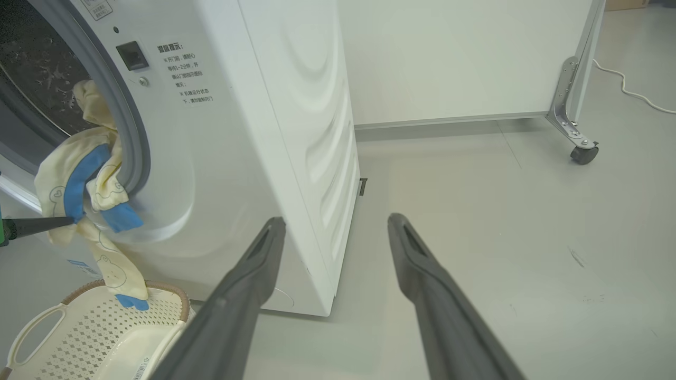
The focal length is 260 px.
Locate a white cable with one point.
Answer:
(633, 94)

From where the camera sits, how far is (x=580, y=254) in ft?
1.552

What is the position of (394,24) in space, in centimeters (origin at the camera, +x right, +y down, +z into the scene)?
(13.6, -39.3, 61.0)

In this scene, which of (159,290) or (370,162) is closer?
(159,290)

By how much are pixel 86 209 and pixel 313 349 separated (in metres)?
0.401

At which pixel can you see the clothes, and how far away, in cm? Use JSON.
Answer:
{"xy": [80, 184], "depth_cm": 33.8}

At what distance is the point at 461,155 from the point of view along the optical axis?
2.358ft

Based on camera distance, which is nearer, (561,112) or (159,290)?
(159,290)

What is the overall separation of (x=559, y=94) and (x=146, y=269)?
1047 millimetres

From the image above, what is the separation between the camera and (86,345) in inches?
17.59

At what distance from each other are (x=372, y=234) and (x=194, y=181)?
394 millimetres

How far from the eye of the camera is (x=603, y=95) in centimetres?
83.4

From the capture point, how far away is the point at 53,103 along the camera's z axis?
0.402 m

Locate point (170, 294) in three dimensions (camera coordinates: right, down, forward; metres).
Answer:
(-0.269, 0.169, 0.416)

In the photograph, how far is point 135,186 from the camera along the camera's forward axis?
0.329 metres

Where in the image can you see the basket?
(175, 303)

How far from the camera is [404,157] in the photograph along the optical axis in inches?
29.72

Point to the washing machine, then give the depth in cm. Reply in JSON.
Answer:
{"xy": [254, 131], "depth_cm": 22.7}

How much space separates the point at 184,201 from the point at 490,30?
73.7 cm

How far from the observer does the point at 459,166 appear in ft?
2.269

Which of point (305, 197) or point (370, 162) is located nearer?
point (305, 197)

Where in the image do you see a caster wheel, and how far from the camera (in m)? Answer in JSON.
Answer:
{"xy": [583, 153], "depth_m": 0.620}
